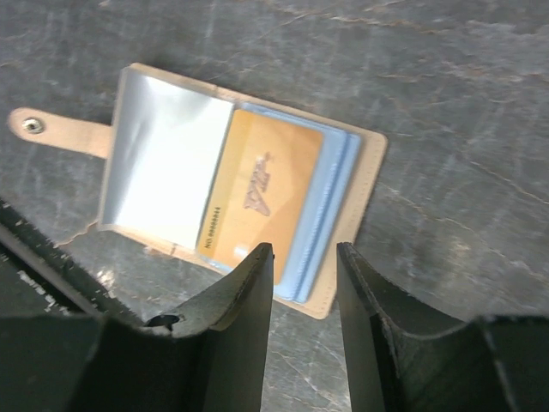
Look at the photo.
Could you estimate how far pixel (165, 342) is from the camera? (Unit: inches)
1.7 inches
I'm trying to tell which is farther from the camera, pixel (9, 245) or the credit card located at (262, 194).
pixel (9, 245)
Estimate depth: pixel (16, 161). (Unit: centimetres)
28.5 centimetres
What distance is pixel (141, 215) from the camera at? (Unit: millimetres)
240 millimetres
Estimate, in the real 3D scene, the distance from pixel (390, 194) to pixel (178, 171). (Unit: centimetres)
12.3 centimetres
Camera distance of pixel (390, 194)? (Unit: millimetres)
188 millimetres
